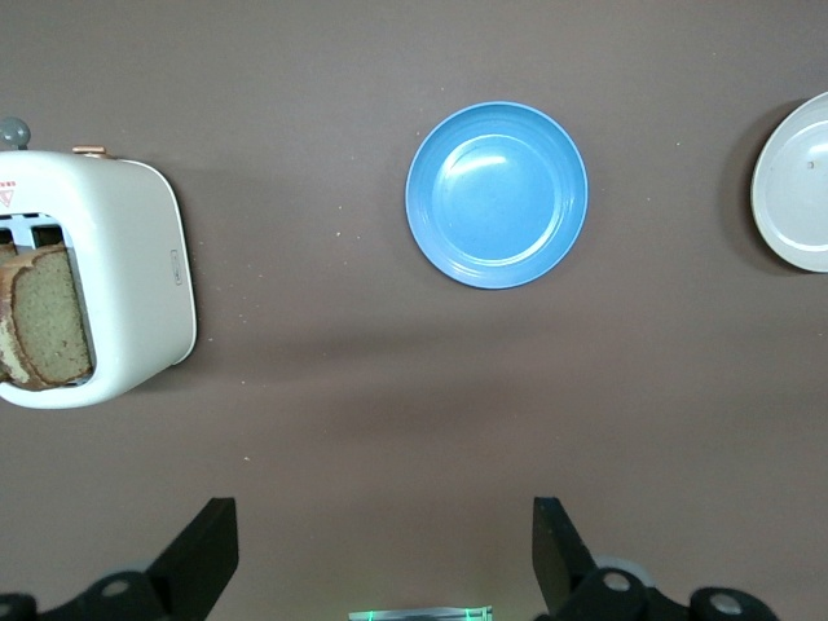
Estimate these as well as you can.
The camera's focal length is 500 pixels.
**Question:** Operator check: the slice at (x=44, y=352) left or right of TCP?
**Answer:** left

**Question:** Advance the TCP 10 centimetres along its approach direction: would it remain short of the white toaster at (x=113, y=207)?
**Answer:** yes

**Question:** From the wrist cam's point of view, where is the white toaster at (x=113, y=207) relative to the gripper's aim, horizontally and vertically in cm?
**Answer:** 25.9 to the left, 13.3 up

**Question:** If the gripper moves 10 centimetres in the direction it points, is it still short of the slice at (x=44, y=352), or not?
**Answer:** yes

